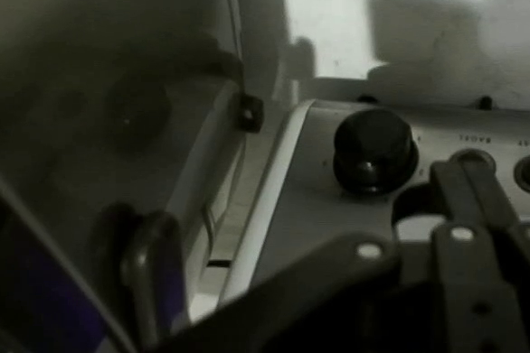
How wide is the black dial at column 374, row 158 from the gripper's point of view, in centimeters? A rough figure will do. 3 cm
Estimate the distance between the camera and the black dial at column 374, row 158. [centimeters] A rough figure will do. 22 cm
